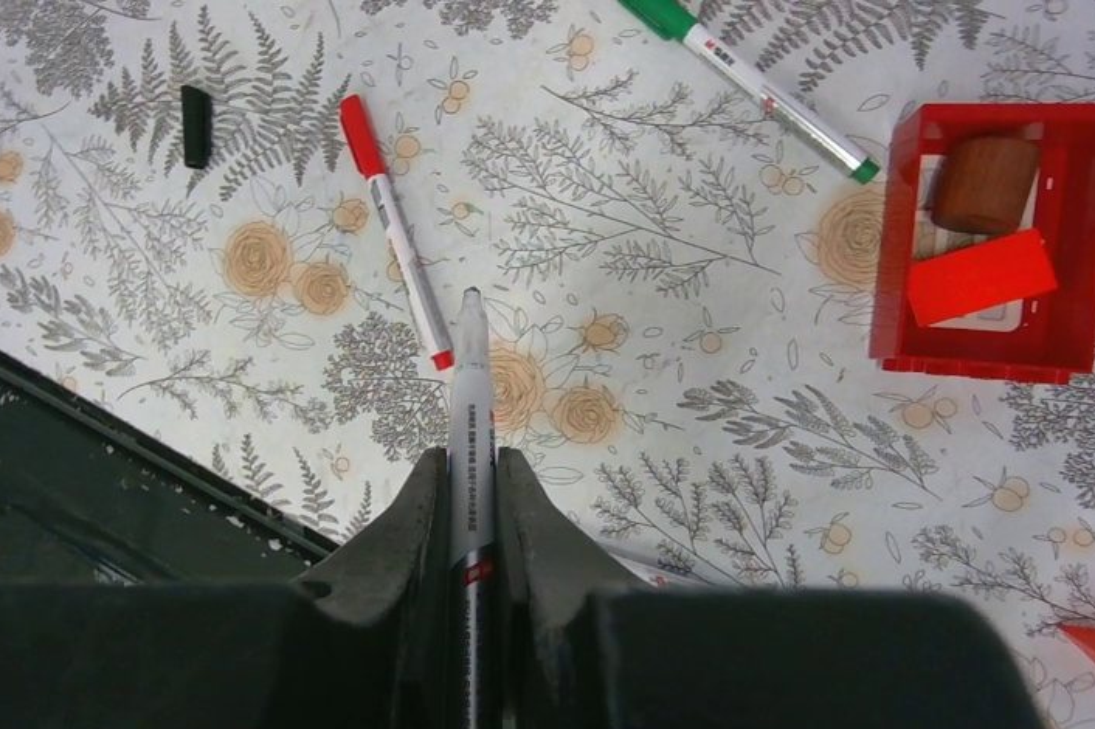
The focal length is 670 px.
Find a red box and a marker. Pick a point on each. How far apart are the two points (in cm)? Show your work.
Red box: at (1039, 352), depth ~ 26.0 cm
Marker: at (359, 135), depth ~ 32.6 cm
Gap in the image plane ~ 29.9 cm
Depth gap = 32.6 - 26.0 = 6.6 cm
Distance = sqrt(gap in the image plane**2 + depth gap**2) = sqrt(29.9**2 + 6.6**2) = 30.6 cm
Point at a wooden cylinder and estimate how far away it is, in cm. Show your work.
Pixel: (990, 169)
Edges: (975, 233), (994, 137)
Size in the image = sqrt((994 - 975)**2 + (233 - 137)**2) = 98 px
Actual size ~ 3.5 cm
Depth = focal length * actual size / size in the image = 670 * 3.5 / 98 = 23.9 cm
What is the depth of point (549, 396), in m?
0.317
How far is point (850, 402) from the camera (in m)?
0.286
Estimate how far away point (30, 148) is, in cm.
38.4
